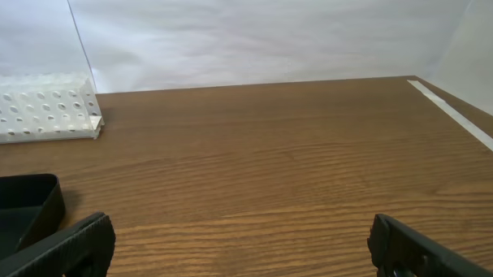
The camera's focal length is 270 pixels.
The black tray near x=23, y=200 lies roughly 0.335 meters from the fingertips.
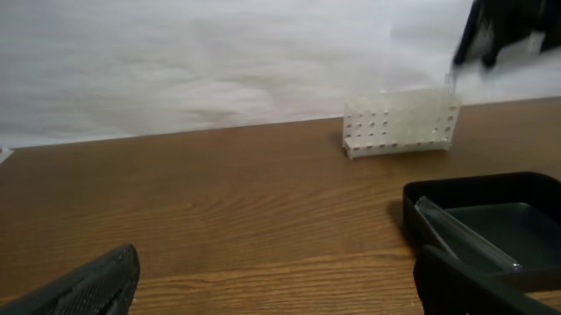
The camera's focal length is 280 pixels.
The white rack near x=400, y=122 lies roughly 0.431 meters from the fingertips.
